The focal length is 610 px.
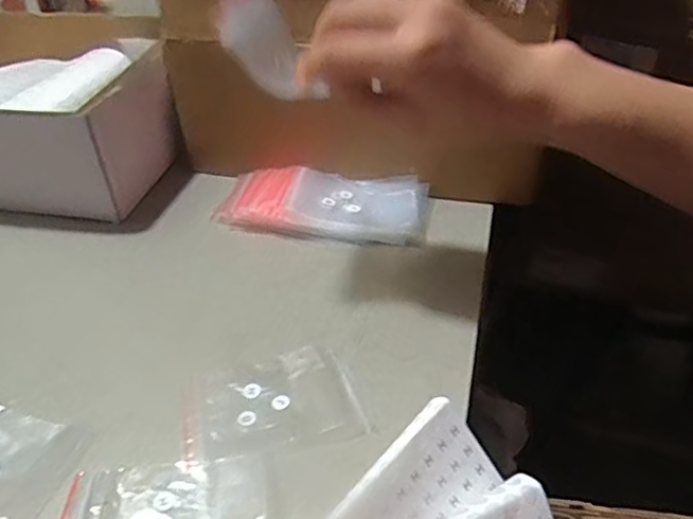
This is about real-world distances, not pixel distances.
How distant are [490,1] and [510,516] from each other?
32.9 centimetres

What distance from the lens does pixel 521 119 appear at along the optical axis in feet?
1.15

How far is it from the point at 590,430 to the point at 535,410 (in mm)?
101

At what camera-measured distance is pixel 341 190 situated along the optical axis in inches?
19.99

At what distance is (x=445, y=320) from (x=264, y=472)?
0.15m

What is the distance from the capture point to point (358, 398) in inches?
13.81

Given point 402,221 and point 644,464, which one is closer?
point 402,221

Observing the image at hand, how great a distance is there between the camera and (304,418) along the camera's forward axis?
1.123 feet

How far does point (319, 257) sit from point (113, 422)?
0.599 feet

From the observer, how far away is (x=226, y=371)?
0.37m

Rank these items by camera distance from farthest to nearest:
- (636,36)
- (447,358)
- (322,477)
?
(636,36), (447,358), (322,477)

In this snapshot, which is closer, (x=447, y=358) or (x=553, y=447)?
(x=447, y=358)

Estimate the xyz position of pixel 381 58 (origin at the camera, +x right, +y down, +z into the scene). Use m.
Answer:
(0.019, -0.107, 0.325)

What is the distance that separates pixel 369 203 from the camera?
0.49 metres

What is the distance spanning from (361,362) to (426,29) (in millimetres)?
193

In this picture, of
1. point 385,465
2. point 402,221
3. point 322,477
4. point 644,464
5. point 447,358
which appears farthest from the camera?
point 644,464

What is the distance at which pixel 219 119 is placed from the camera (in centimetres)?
52.9

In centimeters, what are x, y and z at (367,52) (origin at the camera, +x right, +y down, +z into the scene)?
(1.1, -11.0, 32.7)

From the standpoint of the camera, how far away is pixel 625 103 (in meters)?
0.35

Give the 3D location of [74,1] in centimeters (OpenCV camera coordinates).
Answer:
(-41.6, -39.5, 93.7)

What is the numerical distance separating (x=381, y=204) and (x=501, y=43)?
17.1 cm

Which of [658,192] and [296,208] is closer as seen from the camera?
[658,192]

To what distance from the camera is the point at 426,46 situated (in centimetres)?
31.4
